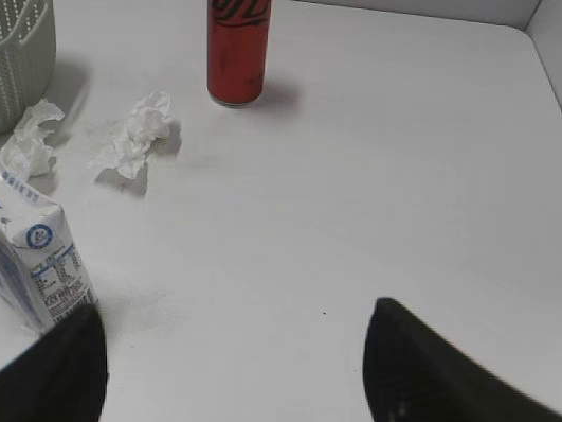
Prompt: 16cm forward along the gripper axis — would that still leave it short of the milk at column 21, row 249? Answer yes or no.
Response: No

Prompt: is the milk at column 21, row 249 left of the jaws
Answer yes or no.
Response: Yes

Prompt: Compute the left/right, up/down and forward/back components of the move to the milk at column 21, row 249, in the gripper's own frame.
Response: 10.1cm left; 3.5cm down; 12.5cm forward

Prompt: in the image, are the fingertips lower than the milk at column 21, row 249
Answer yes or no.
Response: Yes

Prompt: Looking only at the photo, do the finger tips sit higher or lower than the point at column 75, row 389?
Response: Higher

